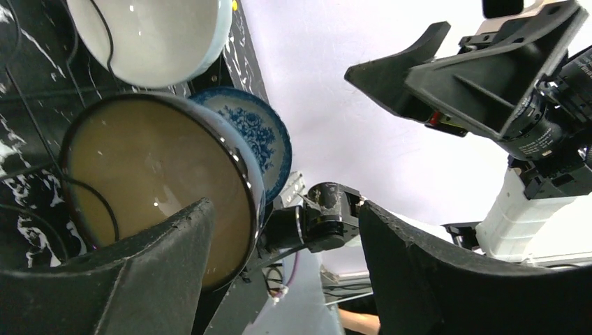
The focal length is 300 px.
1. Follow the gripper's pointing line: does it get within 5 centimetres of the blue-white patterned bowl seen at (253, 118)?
Nope.
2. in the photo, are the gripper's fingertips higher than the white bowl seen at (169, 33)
Nope.
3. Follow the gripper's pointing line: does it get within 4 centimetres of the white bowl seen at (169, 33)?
Nope.
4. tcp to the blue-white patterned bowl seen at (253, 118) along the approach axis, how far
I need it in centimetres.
14.9 centimetres.
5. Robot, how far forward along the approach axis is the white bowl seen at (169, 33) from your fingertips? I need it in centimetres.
14.9 centimetres.
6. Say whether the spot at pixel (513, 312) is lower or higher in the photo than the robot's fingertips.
Lower.
